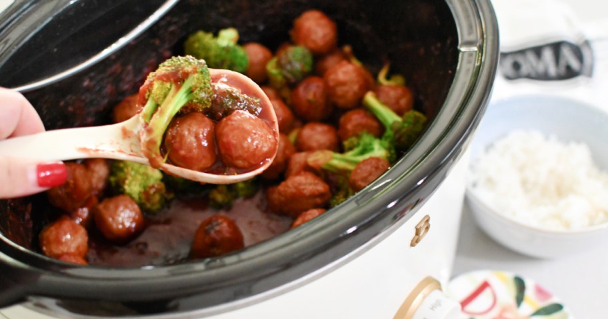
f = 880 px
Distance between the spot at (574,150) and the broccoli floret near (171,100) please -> 28.7 centimeters
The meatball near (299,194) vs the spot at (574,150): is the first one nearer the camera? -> yep
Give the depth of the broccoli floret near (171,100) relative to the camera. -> 38.5 centimeters
